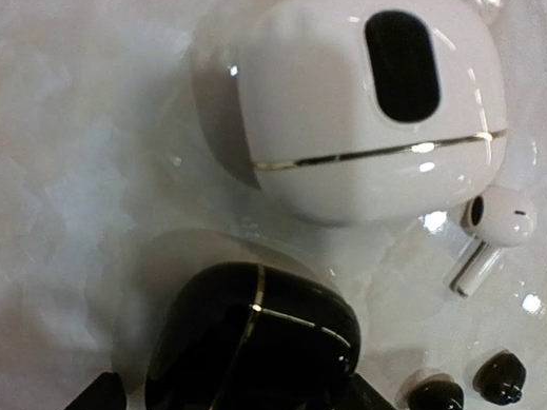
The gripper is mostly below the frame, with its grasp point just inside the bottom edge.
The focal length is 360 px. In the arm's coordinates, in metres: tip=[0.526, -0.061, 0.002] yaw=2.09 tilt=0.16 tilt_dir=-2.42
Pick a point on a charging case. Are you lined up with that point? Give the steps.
Charging case: at (370, 84)
Spot straight below the gripper: (229, 394)
Gap right in the image ≈ 0.022 m
Gap up in the image ≈ 0.081 m
Image right, in the arm's axes = (cos(yaw), sin(yaw)) = (cos(2.09), sin(2.09)) = (-0.496, 0.868)
Image up, in the arm's axes = (-sin(yaw), cos(yaw)) = (-0.868, -0.496)
Move = gap right * image right + gap up * image up = 0.022 * (-0.496, 0.868) + 0.081 * (-0.868, -0.496) = (-0.081, -0.021) m
Target = tip + move = (0.526, -0.061) + (-0.081, -0.021) = (0.445, -0.082) m
Length of the move = sqrt((-0.081)^2 + (-0.021)^2) = 0.084 m
Lined up (within 0.02 m)? 0.084 >= 0.02, so no
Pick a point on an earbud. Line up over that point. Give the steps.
Earbud: at (501, 216)
Spot straight below the gripper: (229, 394)
Gap right in the image ≈ 0.064 m
Gap up in the image ≈ 0.056 m
Image right, in the arm's axes = (cos(yaw), sin(yaw)) = (cos(2.09), sin(2.09)) = (-0.496, 0.868)
Image up, in the arm's axes = (-sin(yaw), cos(yaw)) = (-0.868, -0.496)
Move = gap right * image right + gap up * image up = 0.064 * (-0.496, 0.868) + 0.056 * (-0.868, -0.496) = (-0.080, 0.028) m
Target = tip + move = (0.526, -0.061) + (-0.080, 0.028) = (0.446, -0.033) m
Length of the move = sqrt((-0.080)^2 + 0.028^2) = 0.085 m
Lined up to begin with (within 0.02 m)? 0.085 >= 0.02, so no
